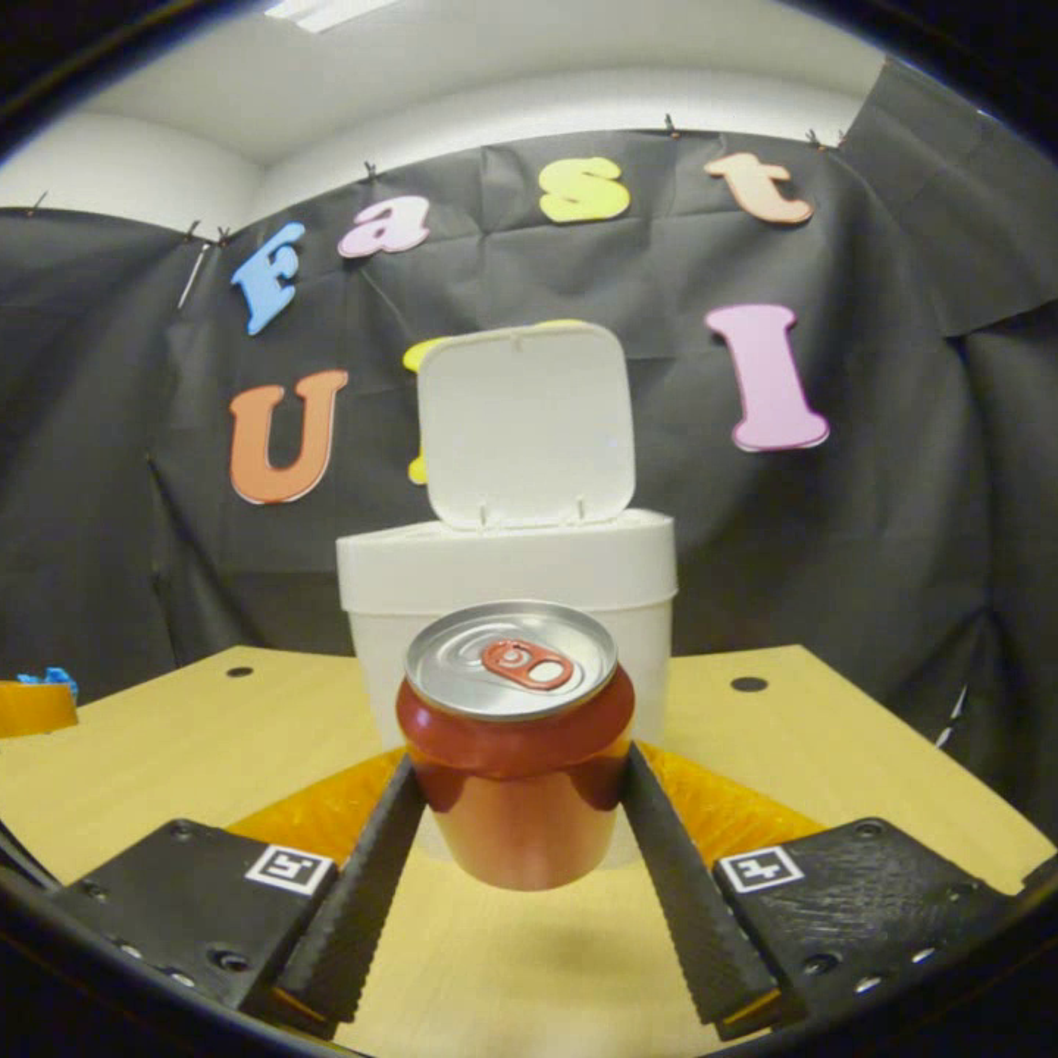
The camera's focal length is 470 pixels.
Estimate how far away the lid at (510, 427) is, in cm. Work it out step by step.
Physical size: about 19.3 cm
Opposite edges: (422, 436), (631, 417)
Size in pixels = sqrt((631 - 422)^2 + (436 - 417)^2) = 210 px
Distance = focal length * physical size / size in pixels = 470 * 19.3 / 210 = 43.2 cm
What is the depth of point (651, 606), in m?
0.24
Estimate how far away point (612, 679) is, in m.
0.12
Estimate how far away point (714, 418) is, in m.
0.70
